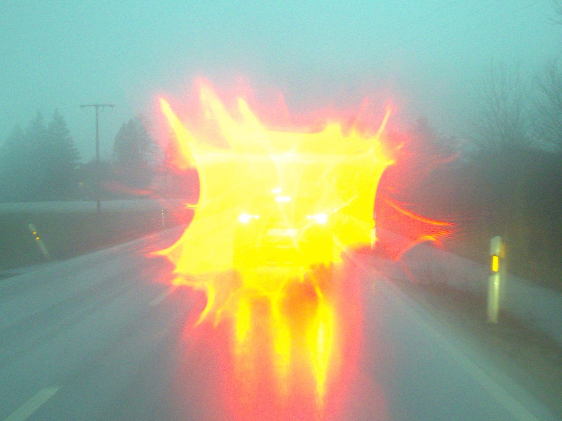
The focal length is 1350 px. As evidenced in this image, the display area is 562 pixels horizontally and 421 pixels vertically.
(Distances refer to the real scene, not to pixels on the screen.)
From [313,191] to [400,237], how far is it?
14.4 meters

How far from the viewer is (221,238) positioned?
22.5 m

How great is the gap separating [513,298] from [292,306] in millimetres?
6774

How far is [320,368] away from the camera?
22410mm

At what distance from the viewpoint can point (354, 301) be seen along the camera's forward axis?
22.4 m

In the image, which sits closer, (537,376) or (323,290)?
(537,376)

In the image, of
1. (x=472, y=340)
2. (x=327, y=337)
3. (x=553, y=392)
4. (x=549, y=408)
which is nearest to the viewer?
(x=549, y=408)

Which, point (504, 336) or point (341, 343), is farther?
point (341, 343)

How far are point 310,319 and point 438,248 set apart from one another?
6.42 meters

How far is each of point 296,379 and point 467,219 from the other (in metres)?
6.76

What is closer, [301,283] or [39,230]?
[301,283]

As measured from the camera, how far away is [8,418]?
893cm

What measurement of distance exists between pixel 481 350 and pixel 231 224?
30.1 feet

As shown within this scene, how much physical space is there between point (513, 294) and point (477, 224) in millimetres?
954

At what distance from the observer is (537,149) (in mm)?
58870

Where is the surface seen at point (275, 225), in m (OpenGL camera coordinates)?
(-0.08, -0.25, -22.45)

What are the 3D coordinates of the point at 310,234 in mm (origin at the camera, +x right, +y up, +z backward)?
(501, -399, -22471)

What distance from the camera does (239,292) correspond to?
2251 centimetres

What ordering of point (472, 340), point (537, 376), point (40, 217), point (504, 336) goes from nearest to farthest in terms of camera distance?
point (537, 376), point (472, 340), point (504, 336), point (40, 217)

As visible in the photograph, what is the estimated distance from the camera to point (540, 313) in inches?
639

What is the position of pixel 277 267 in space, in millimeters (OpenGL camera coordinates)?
(-55, -955, -22626)

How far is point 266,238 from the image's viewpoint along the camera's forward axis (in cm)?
2248

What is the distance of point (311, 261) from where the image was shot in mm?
22561
